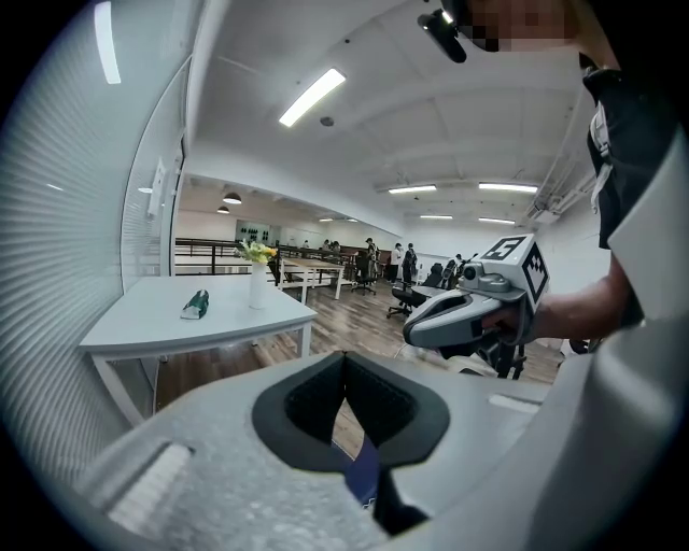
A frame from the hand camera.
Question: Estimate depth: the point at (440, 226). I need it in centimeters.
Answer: 541

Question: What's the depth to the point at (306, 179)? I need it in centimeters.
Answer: 347

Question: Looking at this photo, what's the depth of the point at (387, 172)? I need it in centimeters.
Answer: 414

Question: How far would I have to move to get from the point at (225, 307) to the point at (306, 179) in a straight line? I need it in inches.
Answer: 145

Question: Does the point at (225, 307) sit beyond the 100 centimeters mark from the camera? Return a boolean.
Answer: false

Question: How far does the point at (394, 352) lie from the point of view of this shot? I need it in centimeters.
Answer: 181

